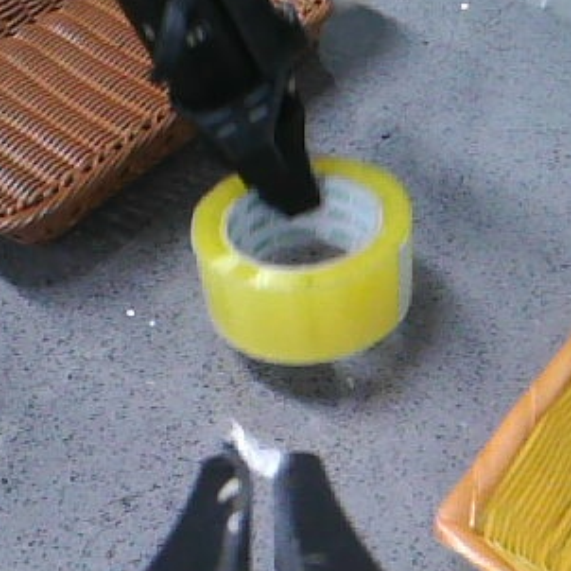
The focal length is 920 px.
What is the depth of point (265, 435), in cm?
47.6
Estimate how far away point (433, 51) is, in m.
0.670
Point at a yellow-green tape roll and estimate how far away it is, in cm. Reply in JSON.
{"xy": [309, 288], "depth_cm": 43.0}
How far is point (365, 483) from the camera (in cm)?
45.7
